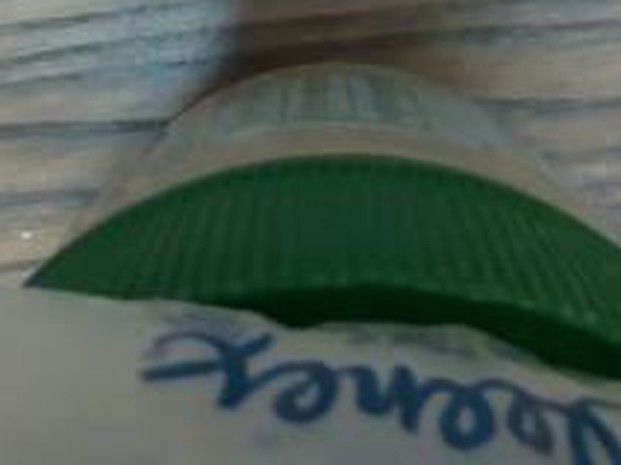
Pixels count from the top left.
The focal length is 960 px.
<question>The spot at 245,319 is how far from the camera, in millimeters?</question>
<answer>About 68 millimeters.</answer>
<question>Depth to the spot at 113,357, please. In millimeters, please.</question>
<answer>About 62 millimeters.</answer>
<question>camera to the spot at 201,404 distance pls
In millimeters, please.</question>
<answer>About 60 millimeters.</answer>
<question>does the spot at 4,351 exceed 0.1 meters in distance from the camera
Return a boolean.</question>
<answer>False</answer>
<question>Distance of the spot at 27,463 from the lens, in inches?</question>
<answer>About 2.2 inches.</answer>
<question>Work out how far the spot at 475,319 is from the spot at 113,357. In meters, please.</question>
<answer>About 0.027 meters.</answer>
